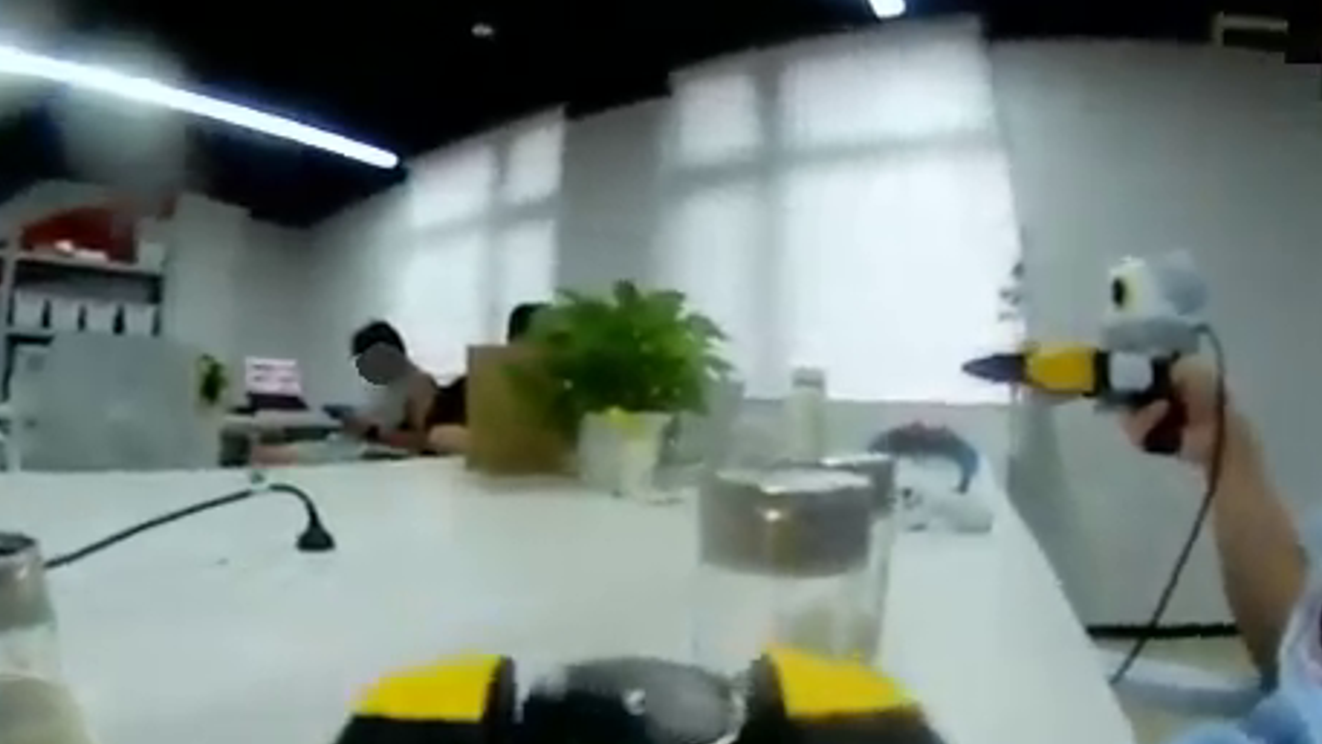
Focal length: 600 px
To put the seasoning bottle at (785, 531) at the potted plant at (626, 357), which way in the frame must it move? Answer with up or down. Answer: up
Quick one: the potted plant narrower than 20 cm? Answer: nope
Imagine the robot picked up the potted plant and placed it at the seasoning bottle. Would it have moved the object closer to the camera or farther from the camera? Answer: closer
